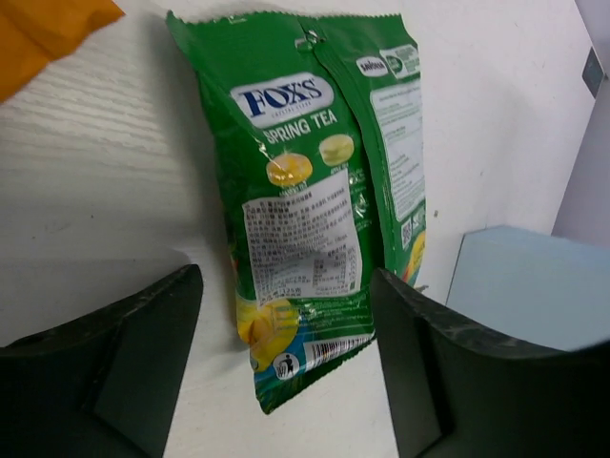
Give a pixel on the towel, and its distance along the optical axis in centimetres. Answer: Towel not found.
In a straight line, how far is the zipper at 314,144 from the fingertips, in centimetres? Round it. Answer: Not visible.
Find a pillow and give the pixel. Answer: Not in view.
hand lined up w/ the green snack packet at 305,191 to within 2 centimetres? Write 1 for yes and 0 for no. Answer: 0
